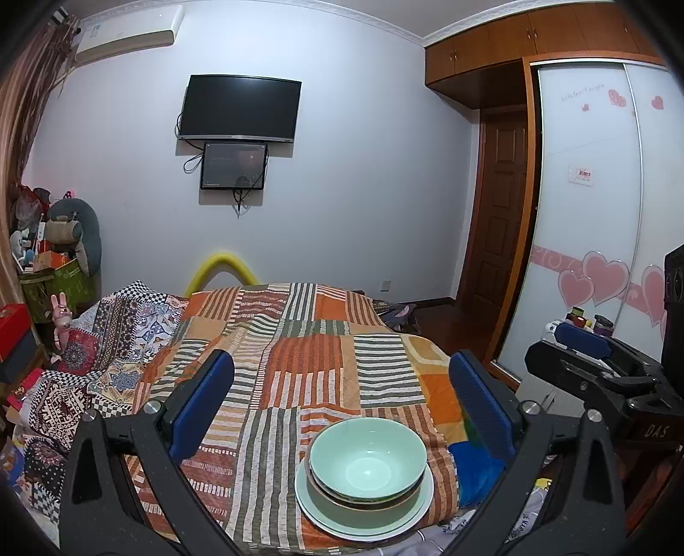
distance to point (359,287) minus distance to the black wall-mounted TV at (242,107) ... 0.8 metres
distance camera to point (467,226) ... 2.3 metres
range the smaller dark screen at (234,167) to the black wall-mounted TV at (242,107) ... 0.4 metres
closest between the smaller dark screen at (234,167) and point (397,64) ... The smaller dark screen at (234,167)
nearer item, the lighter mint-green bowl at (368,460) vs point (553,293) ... The lighter mint-green bowl at (368,460)
